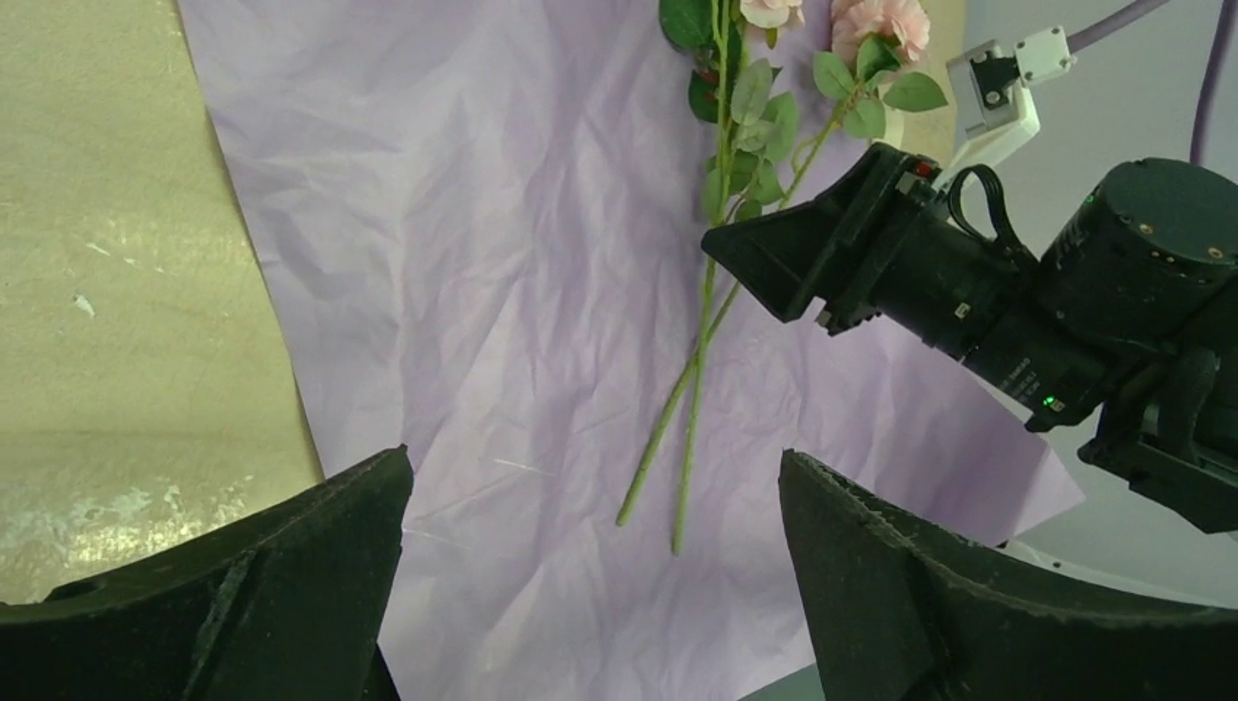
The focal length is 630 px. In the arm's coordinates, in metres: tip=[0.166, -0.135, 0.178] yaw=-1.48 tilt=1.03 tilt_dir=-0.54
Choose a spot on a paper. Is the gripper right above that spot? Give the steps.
Paper: pixel (466, 142)
Where the gripper would land: (331, 387)
Offset right in the image ~ 0.063 m
Offset up in the image ~ 0.113 m
Image right, in the arm's axes = (cos(yaw), sin(yaw)) = (cos(-1.48), sin(-1.48)) = (0.091, -0.996)
Image up, in the arm's axes = (-sin(yaw), cos(yaw)) = (0.996, 0.091)
Move = offset right * image right + offset up * image up = 0.063 * (0.091, -0.996) + 0.113 * (0.996, 0.091) = (0.118, -0.052) m
Target = tip + move = (0.166, -0.135) + (0.118, -0.052) = (0.284, -0.187) m
Distance to move = sqrt(0.118**2 + (-0.052)**2) = 0.129 m
Lined up (within 0.02 m)? 0.129 >= 0.02, so no
